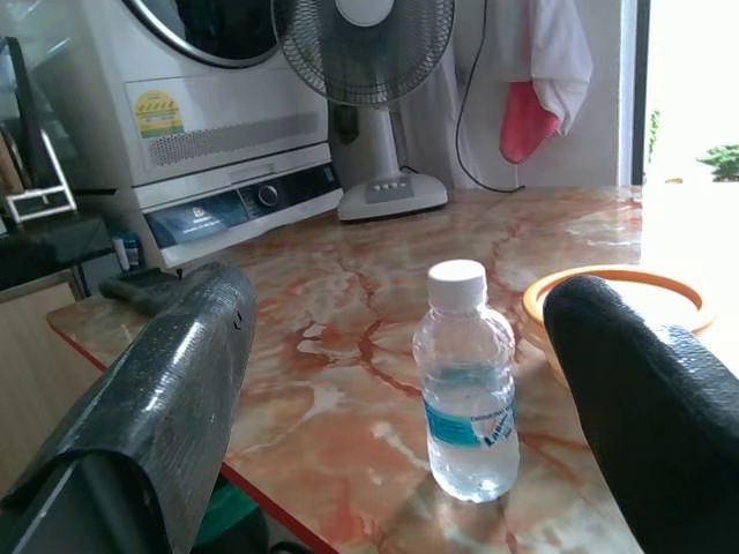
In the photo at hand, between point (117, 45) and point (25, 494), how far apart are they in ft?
3.370

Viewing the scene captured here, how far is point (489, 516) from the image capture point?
0.853 ft

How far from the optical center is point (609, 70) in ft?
3.095

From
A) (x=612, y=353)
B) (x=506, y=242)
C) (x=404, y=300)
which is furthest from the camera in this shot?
(x=506, y=242)

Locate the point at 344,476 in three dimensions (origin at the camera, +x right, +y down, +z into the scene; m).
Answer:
(-0.021, 0.133, 0.307)

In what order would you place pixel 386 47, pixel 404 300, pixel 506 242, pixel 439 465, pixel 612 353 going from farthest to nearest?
1. pixel 386 47
2. pixel 506 242
3. pixel 404 300
4. pixel 439 465
5. pixel 612 353

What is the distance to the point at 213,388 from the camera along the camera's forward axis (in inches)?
2.97

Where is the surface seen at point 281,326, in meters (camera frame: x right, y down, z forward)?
(-0.111, 0.061, 0.545)

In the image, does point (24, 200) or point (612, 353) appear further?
point (24, 200)

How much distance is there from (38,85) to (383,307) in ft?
3.577

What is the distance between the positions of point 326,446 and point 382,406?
0.184 feet

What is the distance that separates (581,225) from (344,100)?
539 mm

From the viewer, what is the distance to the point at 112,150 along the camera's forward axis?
3.151ft

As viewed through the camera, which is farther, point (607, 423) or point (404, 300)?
point (404, 300)

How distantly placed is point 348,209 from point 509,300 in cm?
52.8

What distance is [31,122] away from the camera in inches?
35.65

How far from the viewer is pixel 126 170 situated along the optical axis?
0.953 meters

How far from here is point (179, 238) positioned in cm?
101.3

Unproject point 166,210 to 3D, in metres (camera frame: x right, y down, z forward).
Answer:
(-0.454, -0.136, 1.012)

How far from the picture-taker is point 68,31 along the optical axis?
89.6 cm

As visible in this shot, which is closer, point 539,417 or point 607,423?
point 607,423

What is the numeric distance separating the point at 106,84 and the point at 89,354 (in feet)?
1.846

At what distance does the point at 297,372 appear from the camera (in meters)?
0.443
